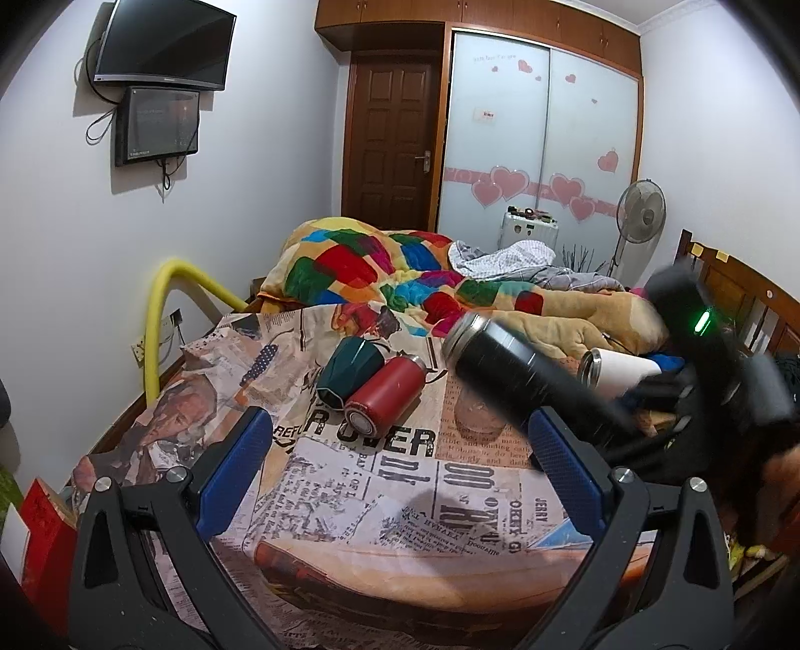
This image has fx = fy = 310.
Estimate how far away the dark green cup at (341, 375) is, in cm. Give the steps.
Actual span ≈ 10.3 cm
Edge pixels: (320, 399), (371, 342)
Apparent span = sqrt((371 - 320)^2 + (399 - 342)^2) = 76 px
Distance from the camera = focal length * actual span / apparent span = 310 * 10.3 / 76 = 42.0 cm
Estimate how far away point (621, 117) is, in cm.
146.8
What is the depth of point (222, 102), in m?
1.039
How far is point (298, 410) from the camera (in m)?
0.408
